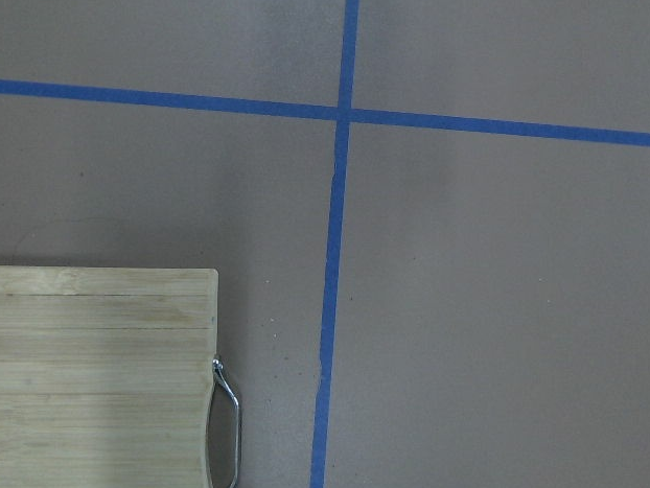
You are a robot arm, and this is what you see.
Based on this photo, what's the distance between point (302, 282) and point (405, 75)? In m, please. -> 0.179
Along the viewing direction, how far away is point (381, 292)? In m, please. -> 0.369
need distance point (141, 272) to point (55, 349)
In m, please. -> 0.079
Quick check: how far is point (381, 292) from point (402, 436)? In m, please. -> 0.111
